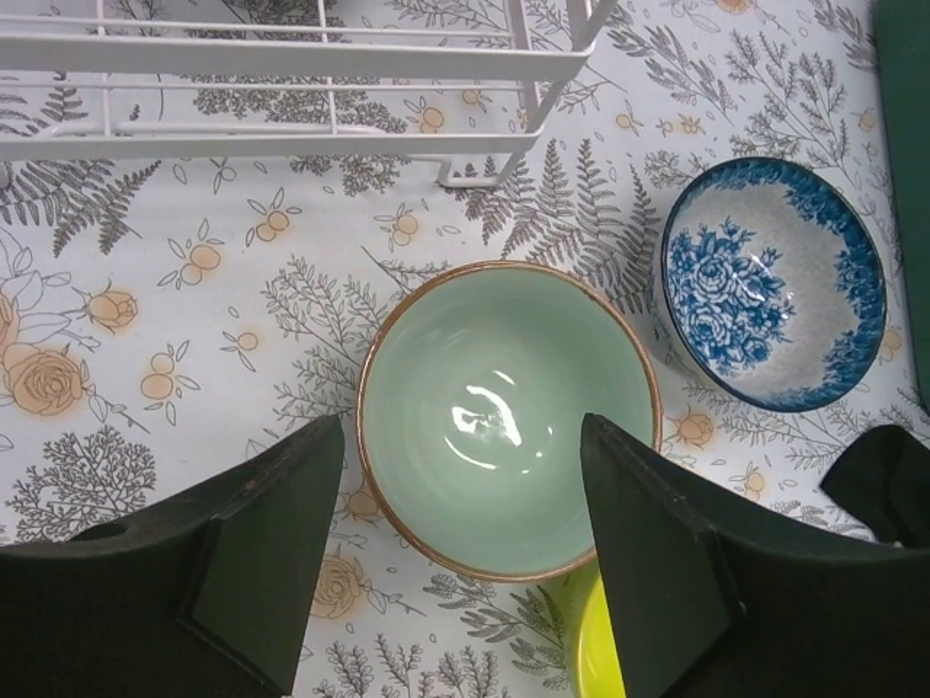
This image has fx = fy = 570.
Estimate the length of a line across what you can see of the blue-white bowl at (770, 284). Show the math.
Actual size ≈ 11.8 cm
Edges: (714, 167), (831, 401)
Size in pixels = √((831 - 714)² + (401 - 167)²) = 262 px
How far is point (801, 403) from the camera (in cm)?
25.1
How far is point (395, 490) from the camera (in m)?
0.208
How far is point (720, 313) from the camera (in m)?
0.302
